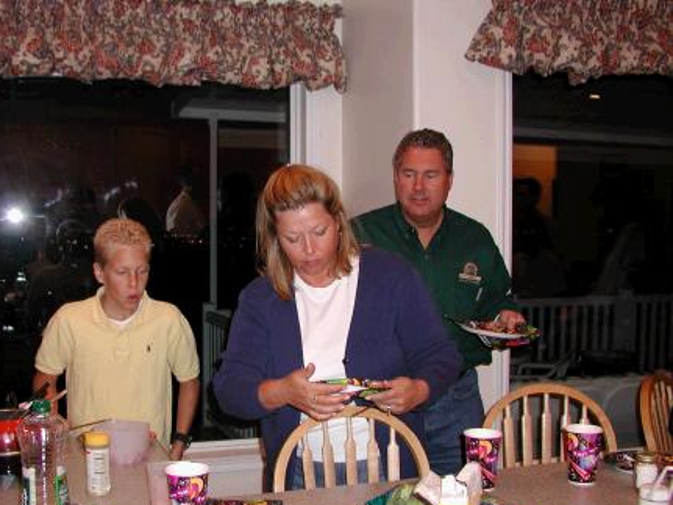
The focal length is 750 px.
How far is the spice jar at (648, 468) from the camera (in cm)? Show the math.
Endpoints: (640, 452), (640, 489)
Physical size ≈ 8.3 cm
Size in pixels = 489 − 452 = 37 px
Distance = focal length × physical size / size in pixels = 750 × 8.3 / 37 = 168.2 cm
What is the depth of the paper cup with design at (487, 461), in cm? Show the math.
Endpoints: (491, 428), (485, 491)
Physical size ≈ 14.2 cm
Size in pixels = √((491 − 485)² + (491 − 428)²) = 63 px
Distance = focal length × physical size / size in pixels = 750 × 14.2 / 63 = 169.0 cm
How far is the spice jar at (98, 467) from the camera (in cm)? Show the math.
Endpoints: (96, 430), (99, 496)
Physical size ≈ 15.3 cm
Size in pixels = √((99 − 96)² + (496 − 430)²) = 66 px
Distance = focal length × physical size / size in pixels = 750 × 15.3 / 66 = 173.9 cm
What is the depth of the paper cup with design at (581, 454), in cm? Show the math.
Endpoints: (583, 423), (583, 485)
Physical size ≈ 14.8 cm
Size in pixels = 485 − 423 = 62 px
Distance = focal length × physical size / size in pixels = 750 × 14.8 / 62 = 179.0 cm
